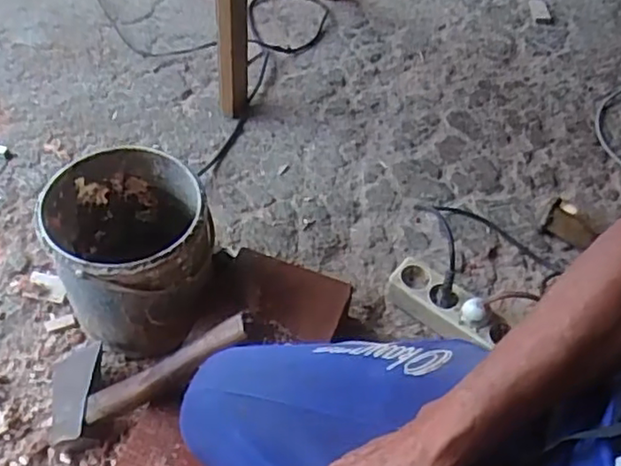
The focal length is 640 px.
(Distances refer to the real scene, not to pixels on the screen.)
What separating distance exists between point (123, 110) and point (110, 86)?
0.069 metres

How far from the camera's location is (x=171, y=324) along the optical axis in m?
0.742

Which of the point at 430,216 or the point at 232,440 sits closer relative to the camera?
the point at 232,440

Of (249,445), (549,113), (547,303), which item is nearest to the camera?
(547,303)

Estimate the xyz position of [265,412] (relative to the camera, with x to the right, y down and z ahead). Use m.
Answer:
(-0.037, 0.151, 0.532)

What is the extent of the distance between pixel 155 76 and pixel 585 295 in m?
0.884

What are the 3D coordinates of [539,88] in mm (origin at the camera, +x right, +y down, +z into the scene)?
(428, -269, 1203)

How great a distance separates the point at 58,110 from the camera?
40.90 inches

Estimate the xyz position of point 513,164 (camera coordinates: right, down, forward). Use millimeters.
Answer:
(337, -113, 1065)

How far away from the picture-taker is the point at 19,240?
885 millimetres

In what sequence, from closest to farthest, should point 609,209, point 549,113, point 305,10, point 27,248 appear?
point 27,248
point 609,209
point 549,113
point 305,10

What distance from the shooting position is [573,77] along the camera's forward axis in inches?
48.29

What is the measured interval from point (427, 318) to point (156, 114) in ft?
1.854

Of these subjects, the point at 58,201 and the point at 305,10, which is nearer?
the point at 58,201

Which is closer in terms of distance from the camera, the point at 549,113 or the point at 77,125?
the point at 77,125

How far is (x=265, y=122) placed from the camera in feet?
3.511

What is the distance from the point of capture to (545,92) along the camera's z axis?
1198mm

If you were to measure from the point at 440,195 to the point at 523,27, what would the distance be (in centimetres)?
55.1

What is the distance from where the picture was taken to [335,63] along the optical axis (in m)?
1.188

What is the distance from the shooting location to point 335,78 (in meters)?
1.158

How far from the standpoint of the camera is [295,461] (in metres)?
0.515

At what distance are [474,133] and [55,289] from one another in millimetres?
713

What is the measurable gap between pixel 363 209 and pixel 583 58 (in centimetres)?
63.1
